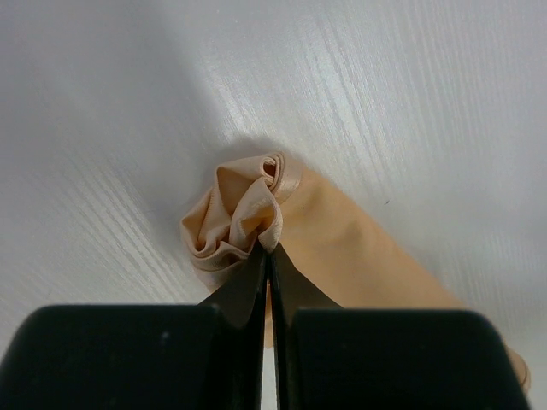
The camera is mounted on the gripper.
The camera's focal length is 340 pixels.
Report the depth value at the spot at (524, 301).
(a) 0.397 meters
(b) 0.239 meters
b

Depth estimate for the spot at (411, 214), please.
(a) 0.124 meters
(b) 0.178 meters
b

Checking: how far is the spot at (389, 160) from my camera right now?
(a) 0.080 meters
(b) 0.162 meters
b

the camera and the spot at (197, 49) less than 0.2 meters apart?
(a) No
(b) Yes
b

